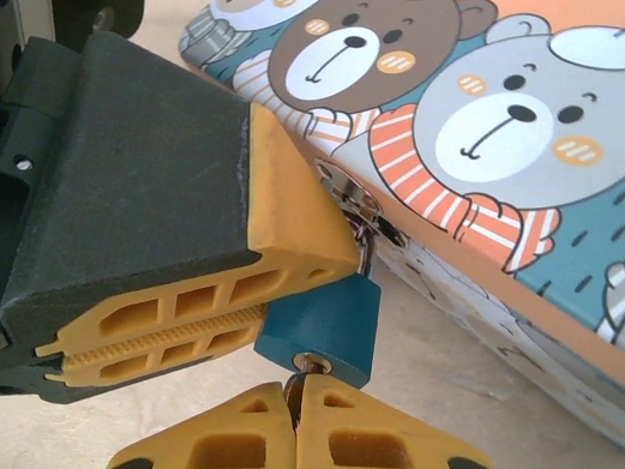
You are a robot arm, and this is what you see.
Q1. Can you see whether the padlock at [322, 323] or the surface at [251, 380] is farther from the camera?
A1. the surface at [251, 380]

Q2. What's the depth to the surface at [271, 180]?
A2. around 0.083 meters

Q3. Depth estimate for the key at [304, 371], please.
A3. around 0.100 meters

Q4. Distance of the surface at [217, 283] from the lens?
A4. around 0.078 meters

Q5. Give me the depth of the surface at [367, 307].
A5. around 0.104 meters

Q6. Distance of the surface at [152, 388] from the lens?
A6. around 0.204 meters

